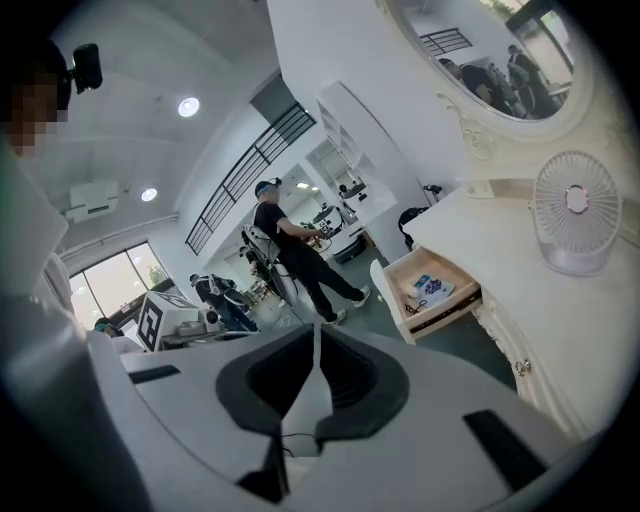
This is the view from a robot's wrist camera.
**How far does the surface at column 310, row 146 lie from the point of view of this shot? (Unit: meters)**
3.33

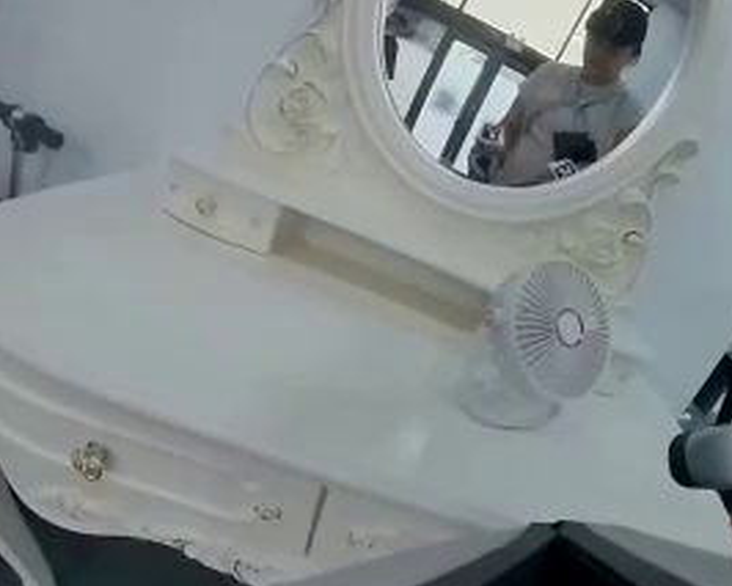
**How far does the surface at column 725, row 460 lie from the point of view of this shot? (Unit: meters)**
0.11

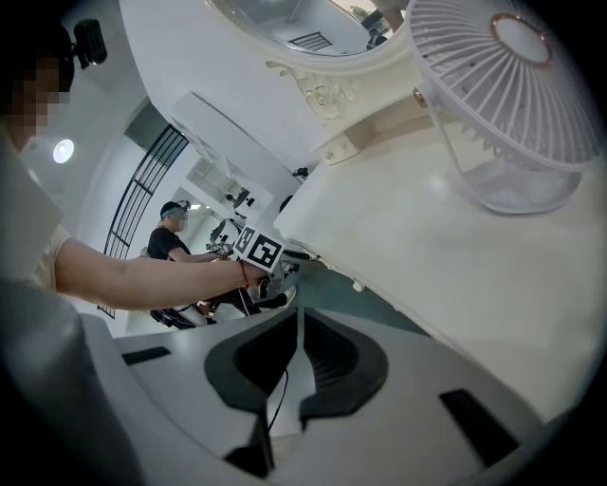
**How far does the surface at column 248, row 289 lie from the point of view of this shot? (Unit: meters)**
0.30

